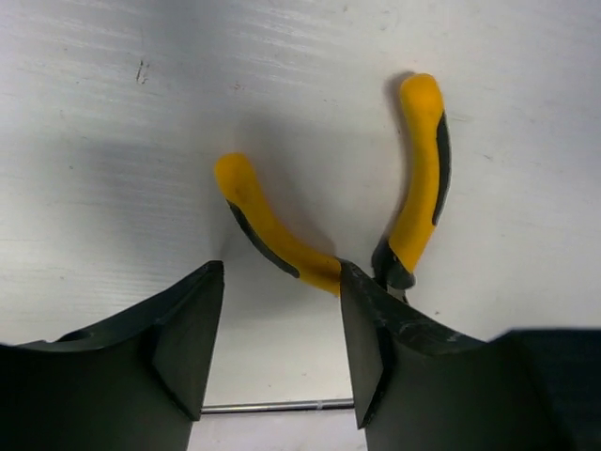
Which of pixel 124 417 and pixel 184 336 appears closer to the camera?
pixel 124 417

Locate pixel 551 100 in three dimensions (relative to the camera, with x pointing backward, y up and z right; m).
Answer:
(-0.130, 0.046, 0.092)

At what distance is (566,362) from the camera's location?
0.032m

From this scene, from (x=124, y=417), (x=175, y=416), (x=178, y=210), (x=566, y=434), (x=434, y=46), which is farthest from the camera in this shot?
(x=178, y=210)

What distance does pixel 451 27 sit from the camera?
4.23 inches

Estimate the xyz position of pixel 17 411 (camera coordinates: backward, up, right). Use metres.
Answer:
(-0.044, -0.022, -0.033)

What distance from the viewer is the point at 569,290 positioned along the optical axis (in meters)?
0.221

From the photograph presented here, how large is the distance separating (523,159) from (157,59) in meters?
0.138

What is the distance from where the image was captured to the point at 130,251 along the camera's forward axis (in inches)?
5.56

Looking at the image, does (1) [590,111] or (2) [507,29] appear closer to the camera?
(2) [507,29]

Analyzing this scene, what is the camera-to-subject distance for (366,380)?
0.089 m

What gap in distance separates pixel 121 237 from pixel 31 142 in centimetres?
4.3

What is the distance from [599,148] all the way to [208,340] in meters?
0.171

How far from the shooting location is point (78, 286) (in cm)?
14.8

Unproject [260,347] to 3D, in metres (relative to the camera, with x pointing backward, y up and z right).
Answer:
(-0.200, -0.064, -0.018)

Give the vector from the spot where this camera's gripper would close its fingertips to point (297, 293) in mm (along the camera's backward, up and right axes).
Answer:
(-26, -14, 7)

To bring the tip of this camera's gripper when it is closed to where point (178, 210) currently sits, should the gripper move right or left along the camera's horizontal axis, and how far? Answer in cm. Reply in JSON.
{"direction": "left", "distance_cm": 3.6}

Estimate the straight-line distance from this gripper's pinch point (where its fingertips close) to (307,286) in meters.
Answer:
0.028

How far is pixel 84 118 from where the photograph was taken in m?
0.106

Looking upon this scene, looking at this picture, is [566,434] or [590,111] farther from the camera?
[590,111]

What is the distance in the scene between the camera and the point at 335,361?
0.225 meters

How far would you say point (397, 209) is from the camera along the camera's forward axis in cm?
15.0

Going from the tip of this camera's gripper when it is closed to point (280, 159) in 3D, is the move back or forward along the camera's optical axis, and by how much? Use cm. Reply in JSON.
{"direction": "back", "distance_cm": 2.3}

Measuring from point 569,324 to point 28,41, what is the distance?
1.057ft

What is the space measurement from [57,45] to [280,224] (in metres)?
0.085

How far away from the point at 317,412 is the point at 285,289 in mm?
142

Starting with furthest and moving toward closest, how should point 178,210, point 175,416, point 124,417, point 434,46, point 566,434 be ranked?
point 178,210 > point 434,46 > point 175,416 > point 124,417 > point 566,434
